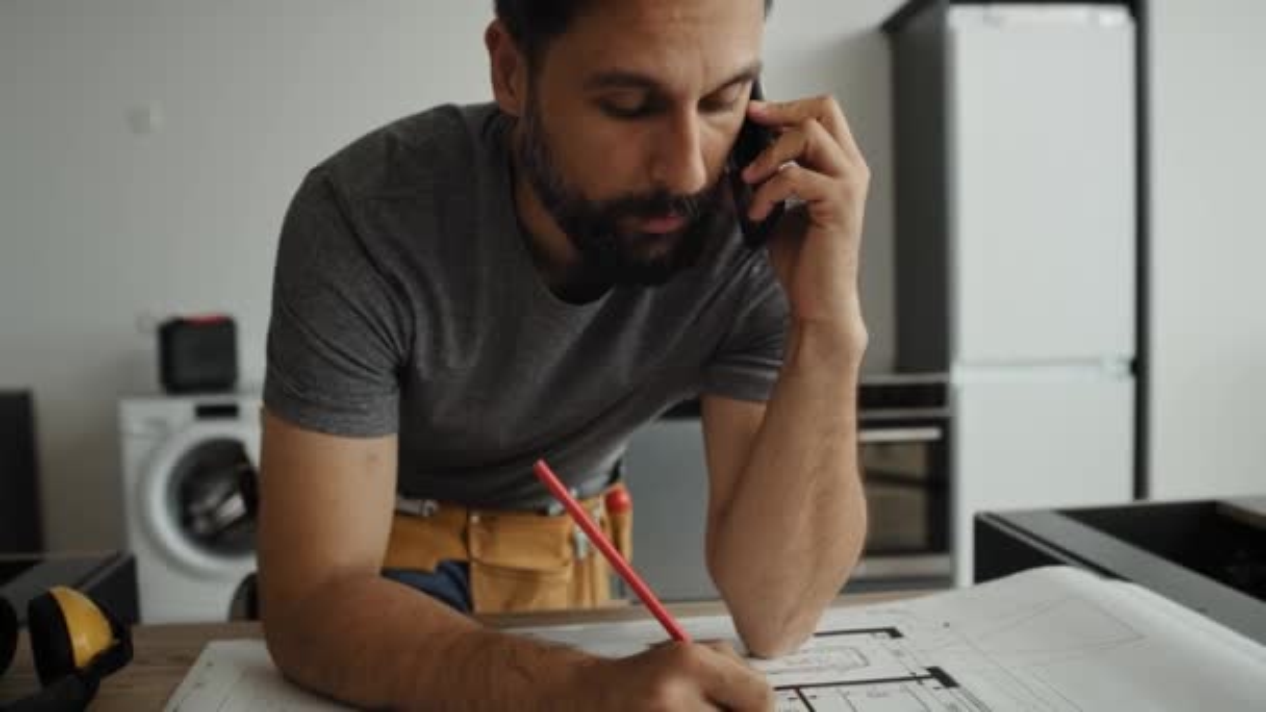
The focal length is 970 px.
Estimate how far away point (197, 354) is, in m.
3.047
